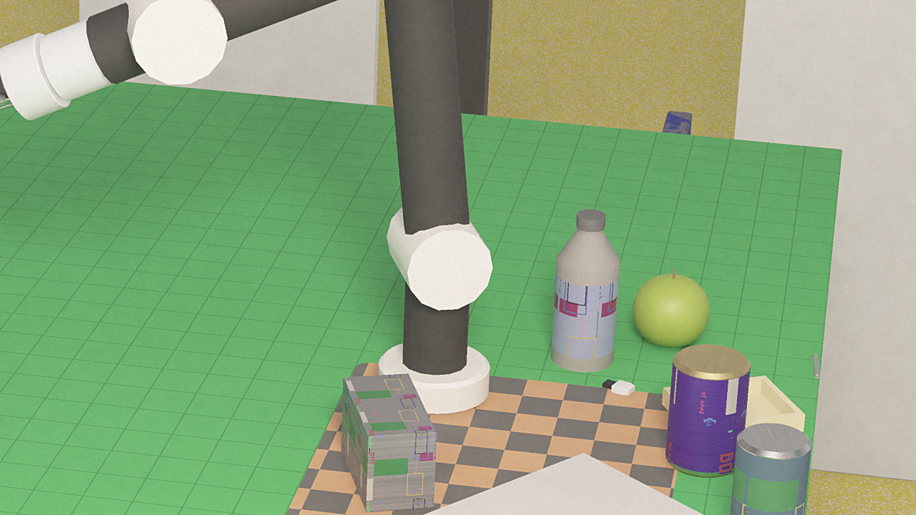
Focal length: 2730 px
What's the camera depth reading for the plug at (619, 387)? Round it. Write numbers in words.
two hundred seventy-seven centimetres
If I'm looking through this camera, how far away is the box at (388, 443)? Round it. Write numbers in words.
two hundred forty-nine centimetres
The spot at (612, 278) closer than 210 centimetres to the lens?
no
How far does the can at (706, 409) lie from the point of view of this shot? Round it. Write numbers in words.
two hundred fifty-seven centimetres
